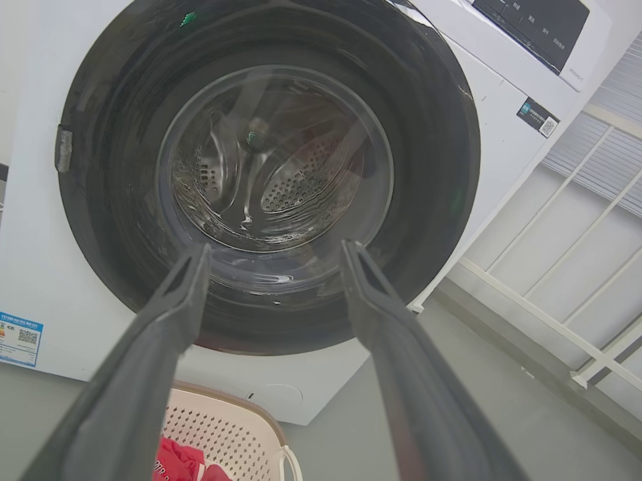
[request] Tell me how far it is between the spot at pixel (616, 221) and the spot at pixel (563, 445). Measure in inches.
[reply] I get 41 inches.
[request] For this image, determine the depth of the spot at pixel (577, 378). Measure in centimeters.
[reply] The depth is 176 centimeters.
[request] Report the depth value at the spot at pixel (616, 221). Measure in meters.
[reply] It's 1.65 meters away.
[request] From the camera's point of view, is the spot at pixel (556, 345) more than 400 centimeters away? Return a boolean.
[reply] False
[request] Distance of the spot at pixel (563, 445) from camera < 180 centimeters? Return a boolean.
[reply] True
